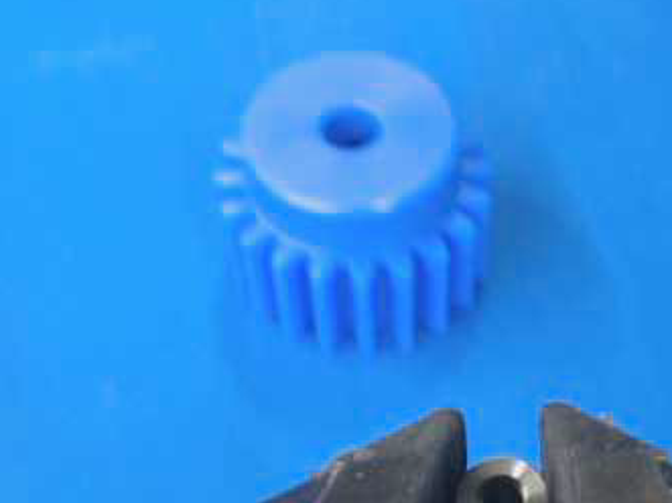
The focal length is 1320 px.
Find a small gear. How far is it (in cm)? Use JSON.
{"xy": [356, 201], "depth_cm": 28.3}
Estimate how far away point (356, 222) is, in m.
0.28
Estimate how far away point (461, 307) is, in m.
0.32
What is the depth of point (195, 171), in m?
0.34
